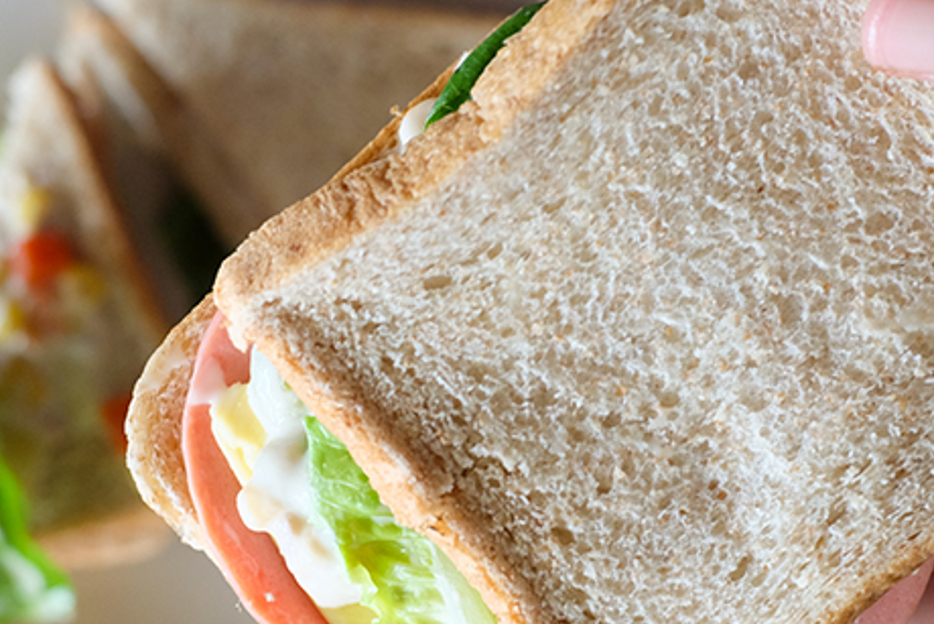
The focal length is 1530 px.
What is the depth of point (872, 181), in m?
0.225
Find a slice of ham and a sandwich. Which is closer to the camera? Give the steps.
Slice of ham: at (248, 545), depth ≈ 24.5 cm
Sandwich: at (250, 78), depth ≈ 34.4 cm
Compare the depths: 24.5 < 34.4
Answer: slice of ham
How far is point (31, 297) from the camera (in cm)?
33.5
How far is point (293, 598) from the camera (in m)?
0.246
